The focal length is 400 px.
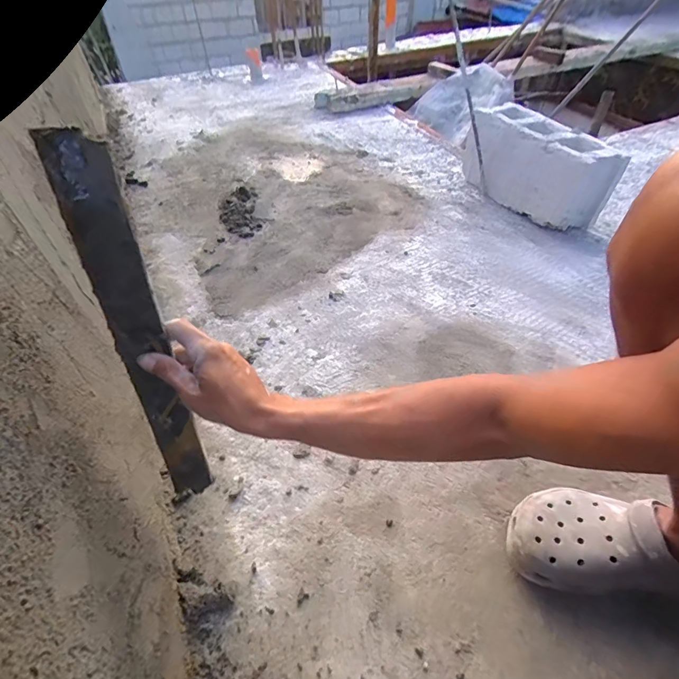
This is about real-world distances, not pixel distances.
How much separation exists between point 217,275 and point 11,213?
494 mm

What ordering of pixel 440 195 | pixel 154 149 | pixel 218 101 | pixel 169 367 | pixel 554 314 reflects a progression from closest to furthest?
pixel 169 367 < pixel 554 314 < pixel 440 195 < pixel 154 149 < pixel 218 101

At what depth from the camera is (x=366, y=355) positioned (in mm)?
742

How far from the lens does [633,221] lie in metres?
0.274

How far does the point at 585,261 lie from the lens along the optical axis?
0.895m

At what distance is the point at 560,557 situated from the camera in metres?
0.462

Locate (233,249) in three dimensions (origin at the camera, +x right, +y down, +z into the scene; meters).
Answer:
(-0.252, -0.213, 0.958)

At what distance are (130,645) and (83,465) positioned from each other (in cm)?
15.7

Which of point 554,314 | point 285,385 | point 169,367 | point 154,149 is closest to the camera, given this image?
point 169,367

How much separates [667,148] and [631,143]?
0.322ft

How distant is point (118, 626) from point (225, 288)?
0.634 m

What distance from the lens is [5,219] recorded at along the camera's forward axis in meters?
0.384

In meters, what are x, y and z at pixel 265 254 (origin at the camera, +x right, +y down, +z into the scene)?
(-0.172, -0.200, 0.943)

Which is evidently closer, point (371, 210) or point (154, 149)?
point (371, 210)

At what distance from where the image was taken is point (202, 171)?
1.232 metres

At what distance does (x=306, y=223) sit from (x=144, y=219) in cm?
42.8

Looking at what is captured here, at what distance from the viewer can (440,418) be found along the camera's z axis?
36.9cm

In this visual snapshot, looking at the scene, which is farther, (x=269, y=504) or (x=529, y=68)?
(x=529, y=68)

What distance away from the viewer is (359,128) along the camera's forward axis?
141.2cm

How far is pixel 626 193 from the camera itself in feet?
3.566

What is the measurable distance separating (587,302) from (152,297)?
0.814 metres

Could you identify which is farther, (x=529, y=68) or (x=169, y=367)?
(x=529, y=68)

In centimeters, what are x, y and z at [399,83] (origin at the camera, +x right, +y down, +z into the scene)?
(22.3, -95.0, 149.6)
